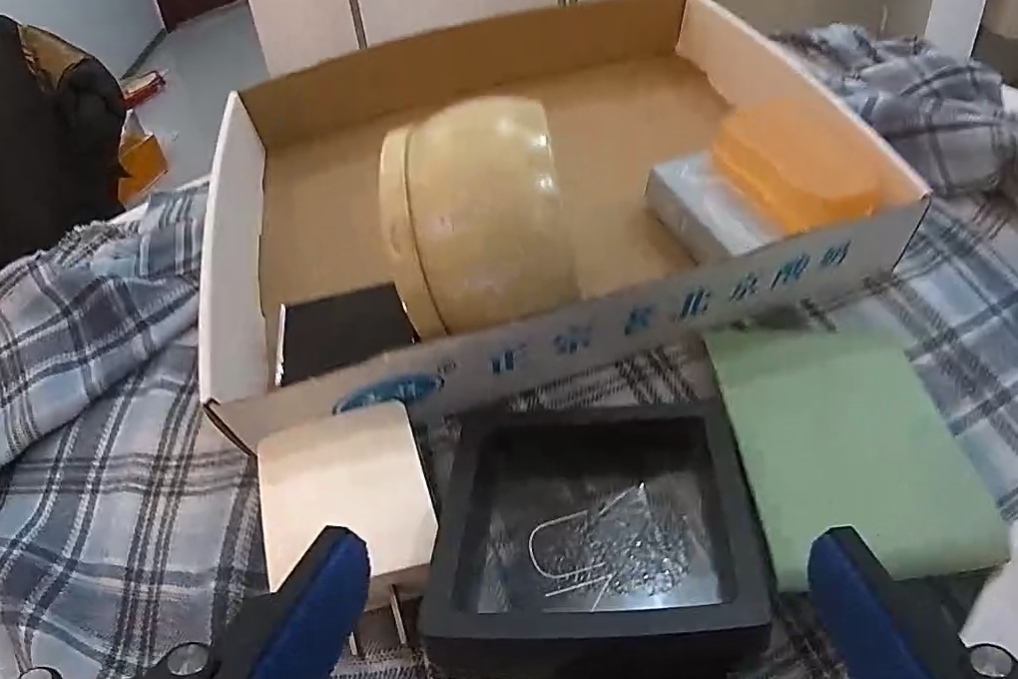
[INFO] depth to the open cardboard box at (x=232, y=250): 18.5 cm
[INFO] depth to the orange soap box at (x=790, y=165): 19.2 cm
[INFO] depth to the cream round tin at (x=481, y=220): 14.3 cm
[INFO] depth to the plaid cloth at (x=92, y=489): 16.1 cm
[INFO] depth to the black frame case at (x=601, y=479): 14.7 cm
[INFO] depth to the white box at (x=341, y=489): 14.1 cm
